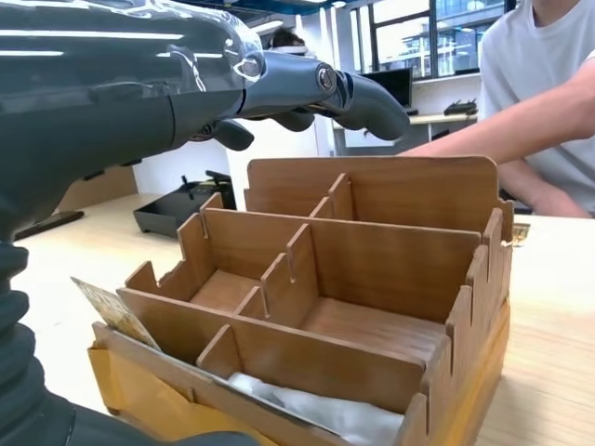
- Looking at this photo, what's the depth of the spot at (399, 163)? (in cm)
- About 24.5 cm
- From this vantage point, how far off is the spot at (460, 265)? (in cm)
- About 19.5 cm
- In three-dimensional space, how far apart are the spot at (399, 163) and the spot at (416, 163)? (in cm)
- About 1.1 cm
- In this picture, how far from the camera is the spot at (307, 427)? (in cm)
- About 14.0 cm
- camera to the spot at (416, 163) distance pls
(in cm)
- About 23.8 cm
- Next, the distance between the spot at (307, 427) and the spot at (460, 265). (in cm)
- About 10.7 cm
